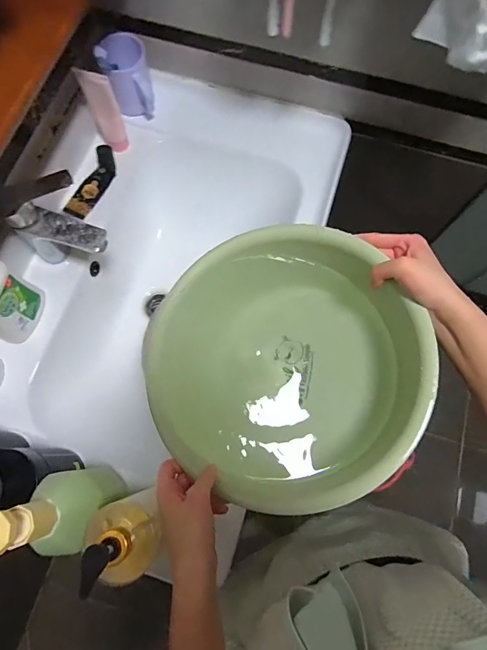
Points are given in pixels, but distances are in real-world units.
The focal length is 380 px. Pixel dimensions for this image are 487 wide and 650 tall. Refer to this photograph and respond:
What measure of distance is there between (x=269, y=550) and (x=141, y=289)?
53.4 cm

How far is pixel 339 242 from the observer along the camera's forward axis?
0.432 m

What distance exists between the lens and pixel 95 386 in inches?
29.37

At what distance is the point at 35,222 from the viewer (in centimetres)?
56.7

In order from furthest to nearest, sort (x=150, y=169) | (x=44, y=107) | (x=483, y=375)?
(x=150, y=169), (x=44, y=107), (x=483, y=375)

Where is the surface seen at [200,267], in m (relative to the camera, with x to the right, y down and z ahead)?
(-0.053, -0.071, 0.474)

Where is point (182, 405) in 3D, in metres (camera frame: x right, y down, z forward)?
(-0.075, 0.098, 0.467)

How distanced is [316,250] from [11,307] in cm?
44.8

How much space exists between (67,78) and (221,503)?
73.4cm

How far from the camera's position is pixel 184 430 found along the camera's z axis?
0.460 metres

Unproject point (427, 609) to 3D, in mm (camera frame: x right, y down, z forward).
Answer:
(125, 194, 261)

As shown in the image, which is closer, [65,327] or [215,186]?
[65,327]

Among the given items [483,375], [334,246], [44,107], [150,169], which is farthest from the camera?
[150,169]

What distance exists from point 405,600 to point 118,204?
723 millimetres

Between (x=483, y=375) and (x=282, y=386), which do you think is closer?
(x=483, y=375)

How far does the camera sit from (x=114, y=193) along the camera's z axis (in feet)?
2.381

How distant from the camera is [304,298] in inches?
19.02

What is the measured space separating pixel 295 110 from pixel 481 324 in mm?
563

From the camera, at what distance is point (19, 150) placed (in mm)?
610

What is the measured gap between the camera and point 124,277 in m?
0.778

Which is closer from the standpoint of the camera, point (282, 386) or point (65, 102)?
point (282, 386)

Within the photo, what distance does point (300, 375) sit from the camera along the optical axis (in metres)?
0.496

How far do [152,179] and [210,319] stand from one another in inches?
15.86
